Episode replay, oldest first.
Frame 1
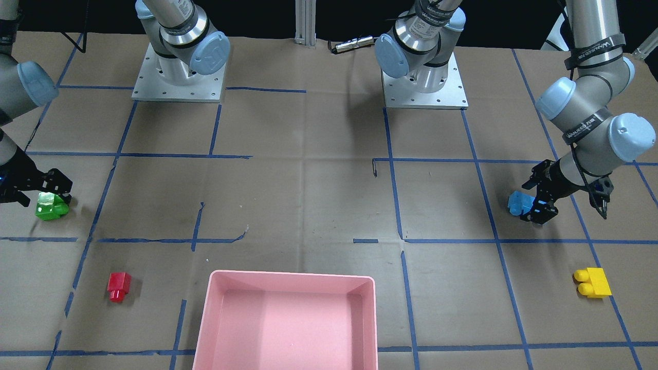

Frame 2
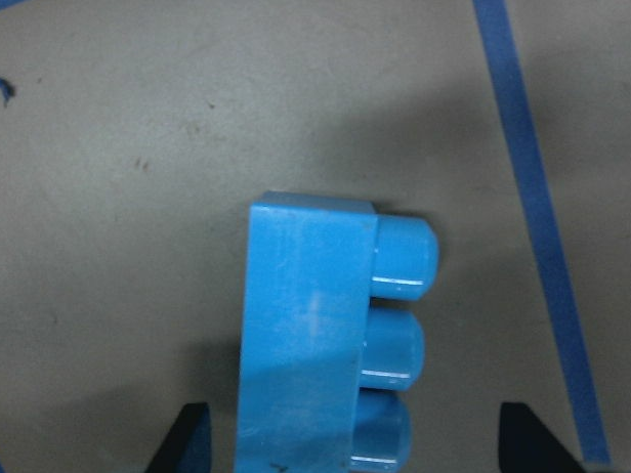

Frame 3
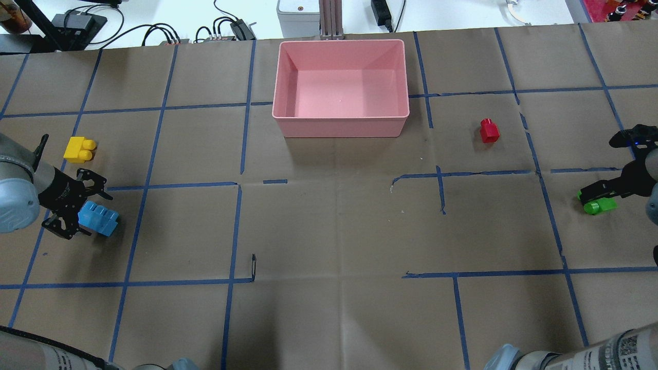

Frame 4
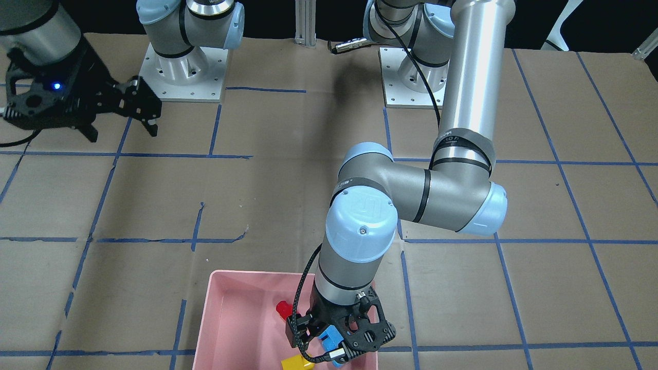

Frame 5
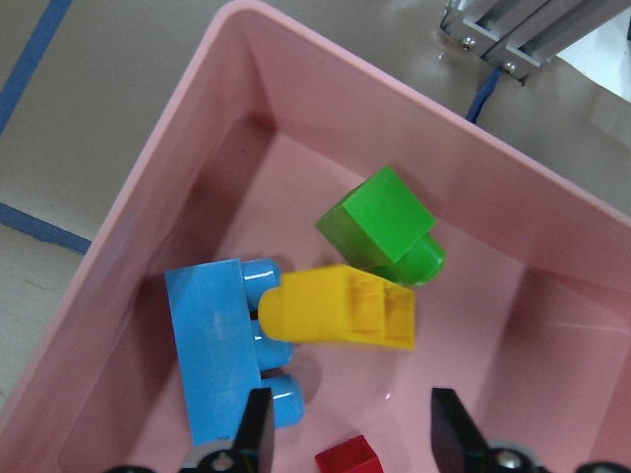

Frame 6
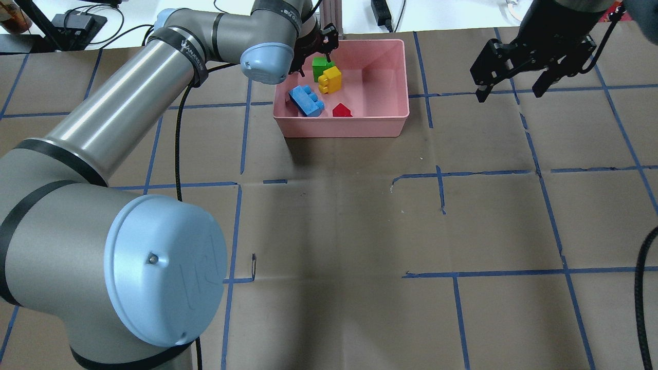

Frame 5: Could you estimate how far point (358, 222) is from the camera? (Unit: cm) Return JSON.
{"answer_cm": 22.4}
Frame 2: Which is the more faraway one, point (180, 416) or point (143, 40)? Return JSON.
{"answer": "point (143, 40)"}
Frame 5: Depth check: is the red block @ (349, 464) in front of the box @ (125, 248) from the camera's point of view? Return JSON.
{"answer": false}
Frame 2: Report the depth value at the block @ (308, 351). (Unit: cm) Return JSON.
{"answer_cm": 14.8}
